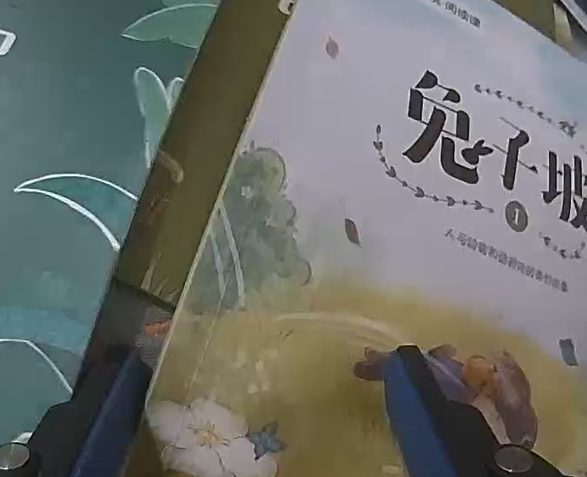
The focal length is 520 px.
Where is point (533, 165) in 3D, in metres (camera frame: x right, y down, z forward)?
(0.085, -0.025, 0.170)

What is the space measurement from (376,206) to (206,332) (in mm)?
59

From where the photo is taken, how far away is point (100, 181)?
11.9 cm

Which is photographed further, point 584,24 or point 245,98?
point 584,24

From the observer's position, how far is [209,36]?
5.52 inches

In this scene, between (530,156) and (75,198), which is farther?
(530,156)

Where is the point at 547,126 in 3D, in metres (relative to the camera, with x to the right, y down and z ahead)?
(0.097, -0.041, 0.178)

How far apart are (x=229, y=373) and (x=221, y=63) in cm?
8.4

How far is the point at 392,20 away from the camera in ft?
0.538

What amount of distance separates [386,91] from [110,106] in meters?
0.083

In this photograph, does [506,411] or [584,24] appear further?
[584,24]

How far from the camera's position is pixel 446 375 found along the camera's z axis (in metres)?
0.141

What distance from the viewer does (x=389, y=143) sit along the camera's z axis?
0.152 metres

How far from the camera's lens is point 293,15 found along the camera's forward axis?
5.98 inches

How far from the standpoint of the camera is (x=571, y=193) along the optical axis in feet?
0.573

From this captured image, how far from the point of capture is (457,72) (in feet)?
0.553

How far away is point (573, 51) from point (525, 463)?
0.783ft

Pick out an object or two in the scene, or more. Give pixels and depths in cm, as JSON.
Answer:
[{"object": "pale book", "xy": [421, 250], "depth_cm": 14.8}]
